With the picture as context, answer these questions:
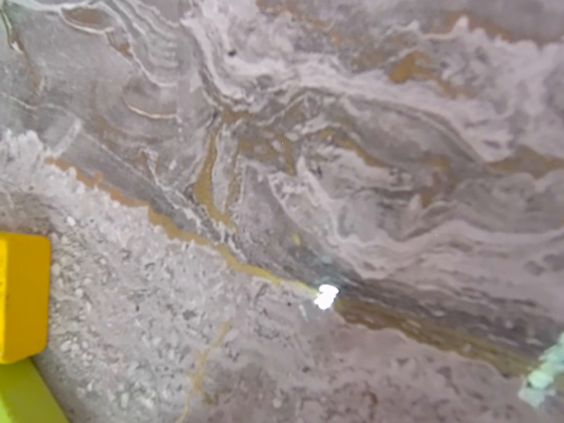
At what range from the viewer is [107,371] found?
110 millimetres

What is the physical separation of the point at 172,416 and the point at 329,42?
9.0cm

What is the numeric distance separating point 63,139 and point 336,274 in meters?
0.079

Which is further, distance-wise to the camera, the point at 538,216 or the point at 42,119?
the point at 42,119

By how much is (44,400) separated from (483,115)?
12.2cm

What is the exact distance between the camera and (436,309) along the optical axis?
0.305ft

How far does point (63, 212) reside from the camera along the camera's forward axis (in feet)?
0.373

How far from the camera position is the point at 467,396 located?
0.299 ft

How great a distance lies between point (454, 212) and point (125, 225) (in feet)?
0.250

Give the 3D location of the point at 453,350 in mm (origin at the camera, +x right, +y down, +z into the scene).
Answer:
(34, 26, 92)

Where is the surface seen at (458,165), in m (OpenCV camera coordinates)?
(0.034, -0.008, 0.093)

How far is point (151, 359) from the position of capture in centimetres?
10.7

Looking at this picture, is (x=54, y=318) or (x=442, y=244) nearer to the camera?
(x=442, y=244)

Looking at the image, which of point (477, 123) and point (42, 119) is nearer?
point (477, 123)

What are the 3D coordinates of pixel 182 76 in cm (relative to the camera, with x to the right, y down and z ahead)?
(-2.5, -3.0, 10.7)

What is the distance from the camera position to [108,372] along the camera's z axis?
0.110 metres

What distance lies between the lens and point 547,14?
9.0cm

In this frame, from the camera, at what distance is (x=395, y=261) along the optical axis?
0.095 metres

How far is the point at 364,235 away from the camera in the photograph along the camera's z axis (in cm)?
9.6

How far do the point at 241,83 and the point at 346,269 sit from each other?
0.151 feet
